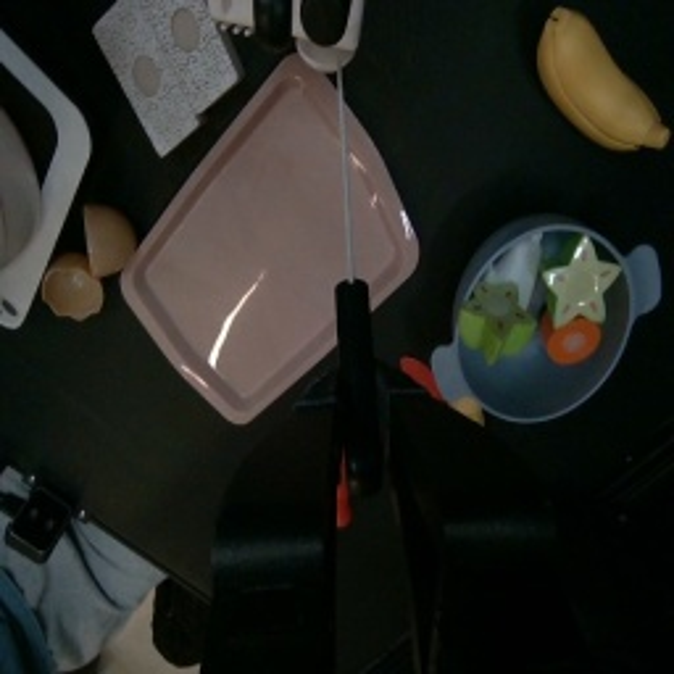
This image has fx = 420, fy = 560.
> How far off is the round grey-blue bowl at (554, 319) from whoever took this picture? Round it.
29 centimeters or so.
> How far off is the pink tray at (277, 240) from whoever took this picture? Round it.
34 centimeters or so.
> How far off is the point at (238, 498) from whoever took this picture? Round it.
8 centimeters or so.
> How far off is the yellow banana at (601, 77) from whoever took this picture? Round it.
25 centimeters or so.
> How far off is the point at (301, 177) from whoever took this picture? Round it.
32 centimeters or so.
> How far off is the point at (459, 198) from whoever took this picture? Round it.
32 centimeters or so.
